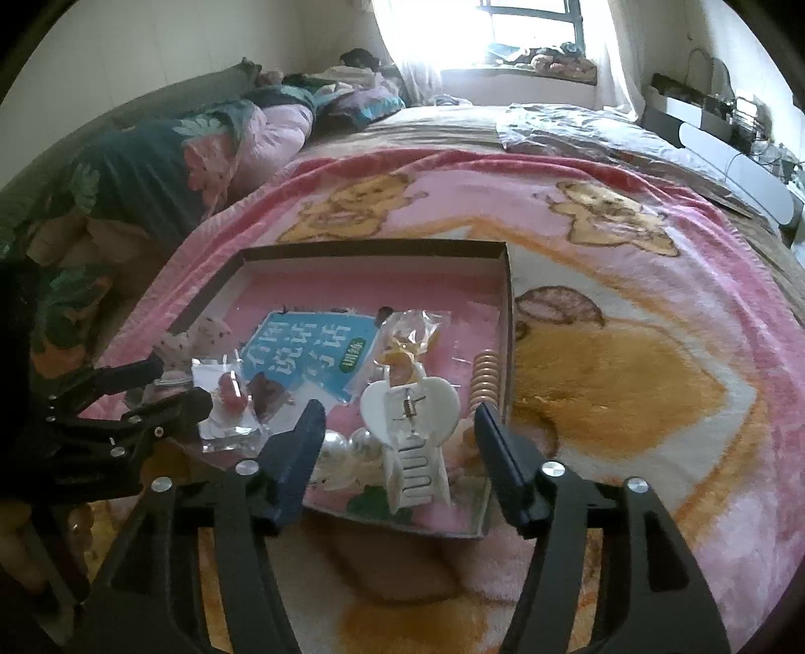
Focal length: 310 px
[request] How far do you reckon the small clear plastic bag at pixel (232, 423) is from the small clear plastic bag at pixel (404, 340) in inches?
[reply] About 5.1 inches.
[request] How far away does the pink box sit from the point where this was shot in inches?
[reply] About 10.5 inches.
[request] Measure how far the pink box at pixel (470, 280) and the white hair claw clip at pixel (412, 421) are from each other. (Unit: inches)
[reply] About 7.0 inches.
